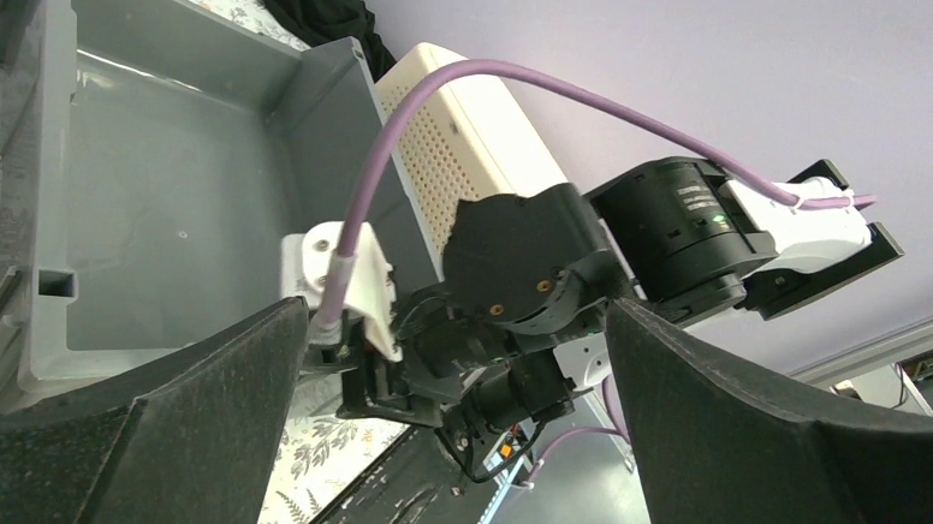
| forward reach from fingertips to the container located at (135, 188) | 0.258 m |
